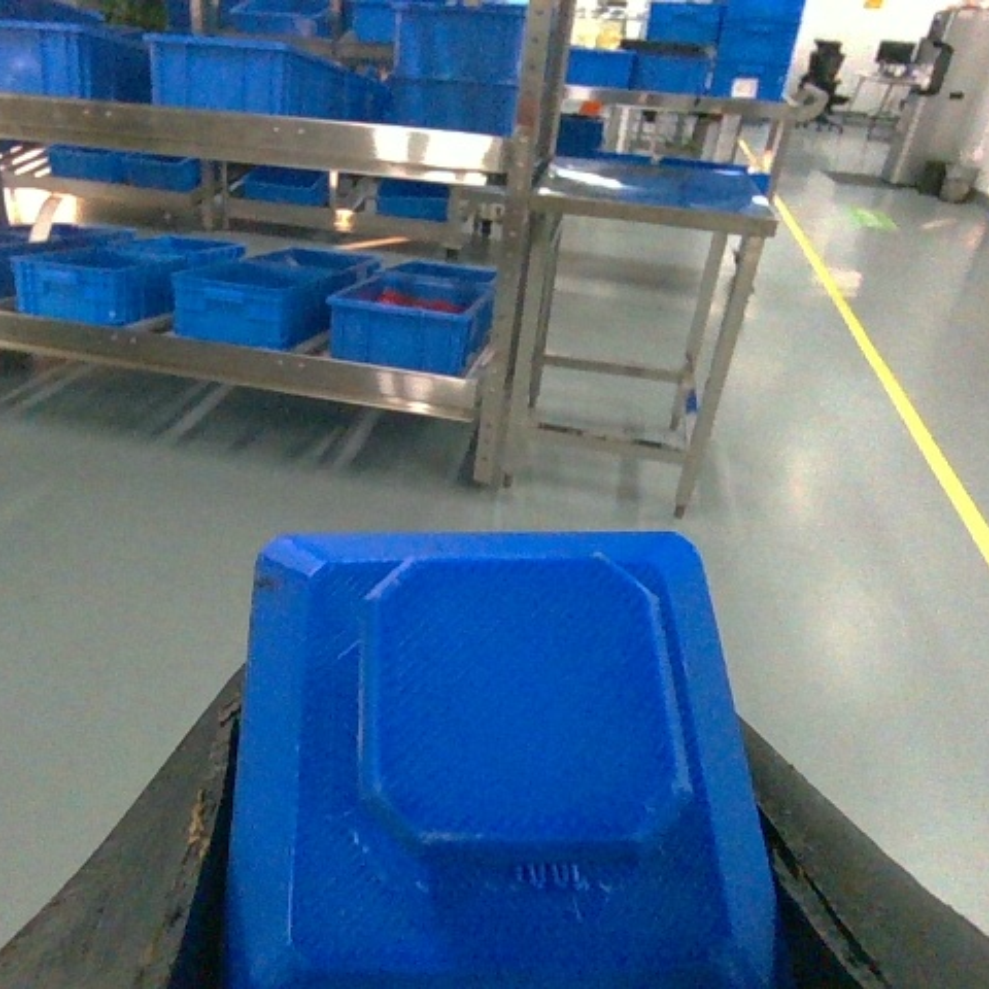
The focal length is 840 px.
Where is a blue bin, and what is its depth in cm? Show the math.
Location: (493, 783)
Edges: (237, 760), (744, 760)
Span in pixels = 744 - 237 = 507 px
Physical span ≈ 4.3 cm
Depth = focal length * physical span / span in pixels = 840 * 4.3 / 507 = 7.1 cm
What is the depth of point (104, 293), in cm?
215.5
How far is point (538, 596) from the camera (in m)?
0.074
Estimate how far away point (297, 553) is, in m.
0.079
